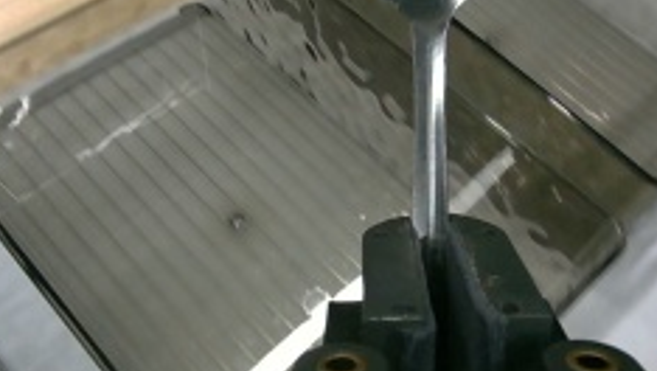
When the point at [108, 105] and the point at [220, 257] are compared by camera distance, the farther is the point at [108, 105].
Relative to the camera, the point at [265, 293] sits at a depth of 26.6 cm.
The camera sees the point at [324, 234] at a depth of 28.2 cm.
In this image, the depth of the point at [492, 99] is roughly 25.2 cm.
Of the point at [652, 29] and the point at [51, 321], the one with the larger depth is the point at [652, 29].
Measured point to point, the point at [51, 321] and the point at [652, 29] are 34.6 cm apart.
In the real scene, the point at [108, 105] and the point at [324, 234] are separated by 13.1 cm, point to point.
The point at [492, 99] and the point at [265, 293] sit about 12.7 cm from each other.
